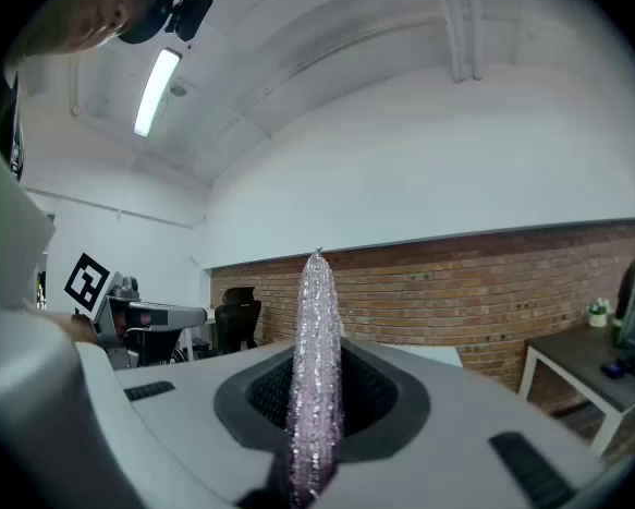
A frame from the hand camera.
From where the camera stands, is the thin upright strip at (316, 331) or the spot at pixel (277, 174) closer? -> The thin upright strip at (316, 331).
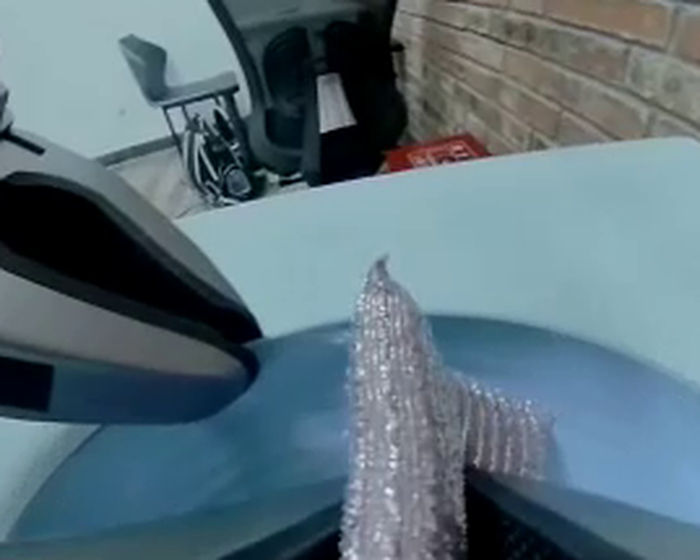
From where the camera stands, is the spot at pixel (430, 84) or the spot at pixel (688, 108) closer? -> The spot at pixel (688, 108).
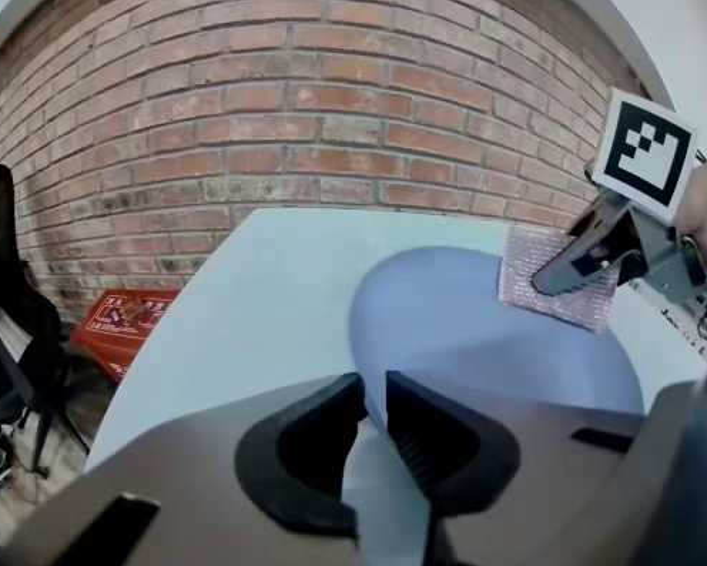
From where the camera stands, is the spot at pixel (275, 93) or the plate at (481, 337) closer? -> The plate at (481, 337).
